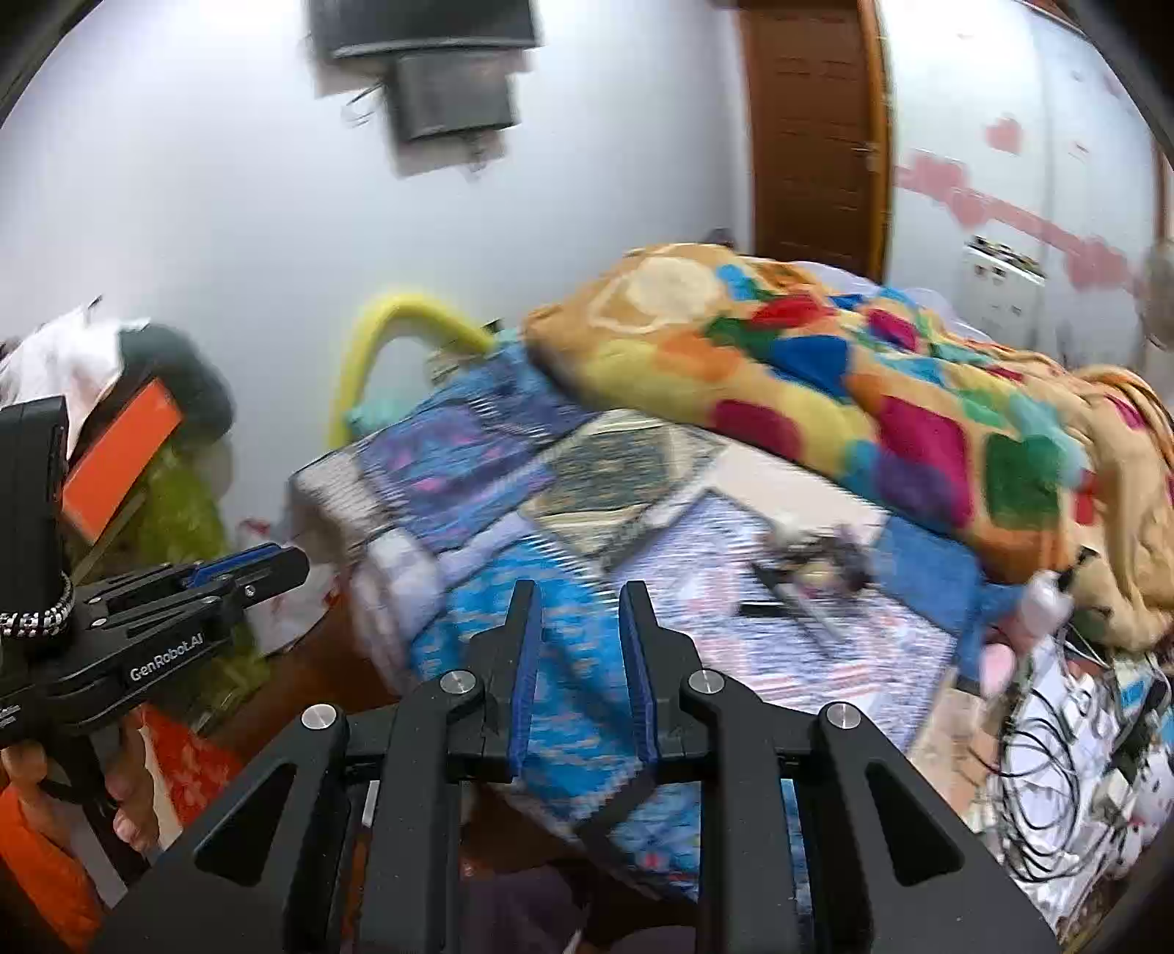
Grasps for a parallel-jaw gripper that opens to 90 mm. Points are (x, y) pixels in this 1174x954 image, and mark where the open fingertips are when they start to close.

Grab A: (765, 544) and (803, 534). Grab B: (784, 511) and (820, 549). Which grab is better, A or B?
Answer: A

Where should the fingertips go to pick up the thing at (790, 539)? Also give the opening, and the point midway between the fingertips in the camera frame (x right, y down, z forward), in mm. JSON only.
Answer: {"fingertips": [[764, 534], [804, 547]], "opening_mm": 45, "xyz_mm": [214, 56, 423]}

